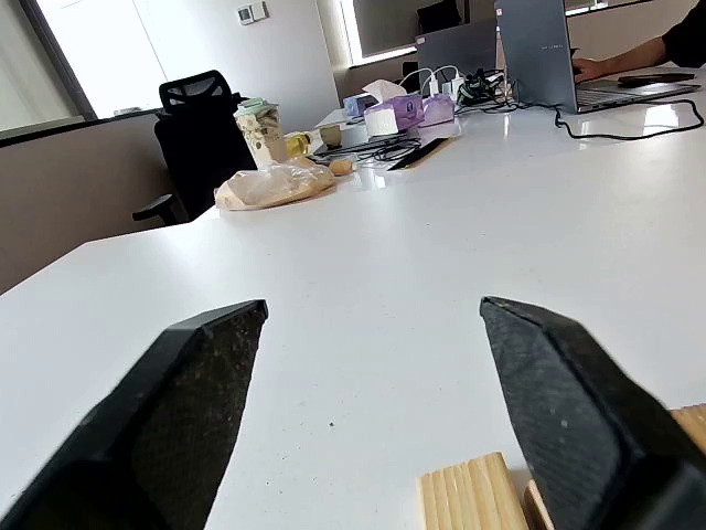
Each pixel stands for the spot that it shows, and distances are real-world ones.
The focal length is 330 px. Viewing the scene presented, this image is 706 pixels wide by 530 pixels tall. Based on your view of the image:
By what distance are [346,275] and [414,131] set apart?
0.659 metres

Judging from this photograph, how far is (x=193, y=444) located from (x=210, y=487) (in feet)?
0.041

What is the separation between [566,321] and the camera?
7.0cm

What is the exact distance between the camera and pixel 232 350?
0.080 metres

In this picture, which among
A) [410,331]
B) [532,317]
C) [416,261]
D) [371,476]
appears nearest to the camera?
[532,317]

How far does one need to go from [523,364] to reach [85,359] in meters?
0.360

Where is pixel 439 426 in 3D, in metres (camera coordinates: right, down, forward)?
(0.041, 0.075, 0.177)

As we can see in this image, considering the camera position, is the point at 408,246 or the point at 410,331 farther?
the point at 408,246

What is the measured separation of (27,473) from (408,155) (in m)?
0.720

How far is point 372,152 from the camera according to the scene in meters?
0.838

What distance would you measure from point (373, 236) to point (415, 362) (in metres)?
0.224

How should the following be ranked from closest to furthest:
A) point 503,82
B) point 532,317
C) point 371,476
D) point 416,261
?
point 532,317 < point 371,476 < point 416,261 < point 503,82

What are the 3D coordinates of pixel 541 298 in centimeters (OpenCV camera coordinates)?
(13.5, 1.0, 25.3)

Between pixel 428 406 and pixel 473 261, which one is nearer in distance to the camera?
pixel 428 406

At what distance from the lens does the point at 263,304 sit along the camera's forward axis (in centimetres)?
9.9

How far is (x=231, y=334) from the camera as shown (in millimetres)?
79

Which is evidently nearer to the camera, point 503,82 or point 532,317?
point 532,317

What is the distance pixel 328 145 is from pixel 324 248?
1.987ft

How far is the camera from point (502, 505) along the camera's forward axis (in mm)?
122

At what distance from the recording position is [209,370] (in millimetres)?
69

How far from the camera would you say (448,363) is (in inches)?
8.43

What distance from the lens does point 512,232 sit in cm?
35.4

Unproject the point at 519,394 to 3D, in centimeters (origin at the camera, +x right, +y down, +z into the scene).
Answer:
(3.6, 2.5, 7.7)
